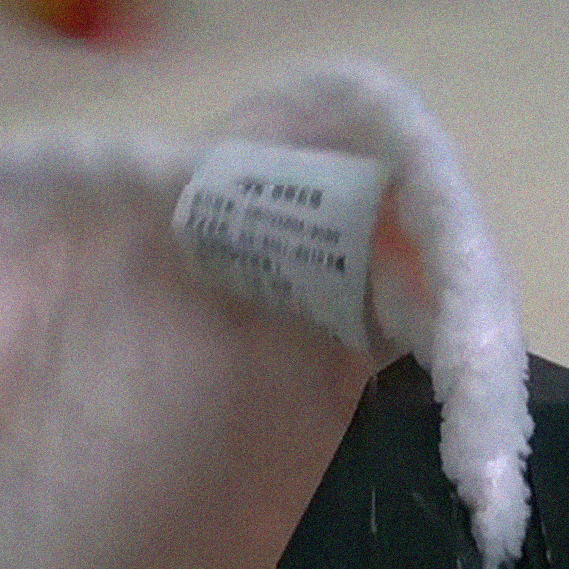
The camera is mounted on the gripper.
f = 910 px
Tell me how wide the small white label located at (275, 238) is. around 1.8 cm
